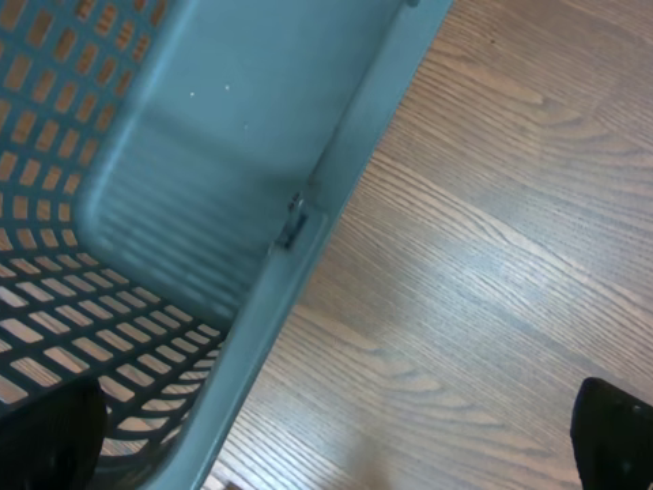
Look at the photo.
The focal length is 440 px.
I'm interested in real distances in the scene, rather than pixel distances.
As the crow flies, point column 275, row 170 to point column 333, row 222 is 30.2 centimetres.
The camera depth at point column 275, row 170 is 44.3 centimetres.
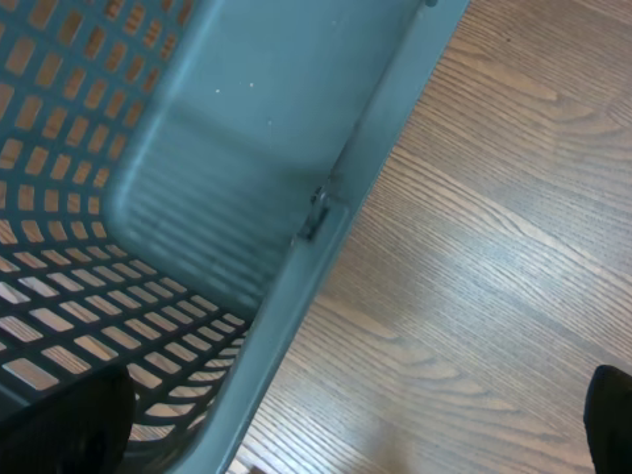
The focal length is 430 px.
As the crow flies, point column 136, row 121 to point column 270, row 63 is 15.4 centimetres.
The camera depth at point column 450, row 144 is 41.8 centimetres.
